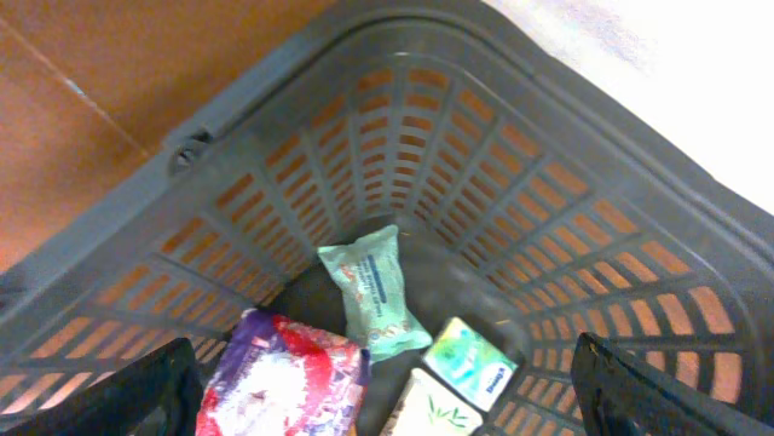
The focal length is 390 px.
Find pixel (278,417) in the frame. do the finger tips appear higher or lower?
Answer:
Higher
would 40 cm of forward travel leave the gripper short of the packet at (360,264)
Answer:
Nope
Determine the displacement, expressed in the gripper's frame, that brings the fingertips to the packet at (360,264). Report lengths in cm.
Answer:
2.7 left, then 13.5 down, then 25.2 forward
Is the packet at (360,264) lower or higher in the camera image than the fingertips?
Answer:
Higher
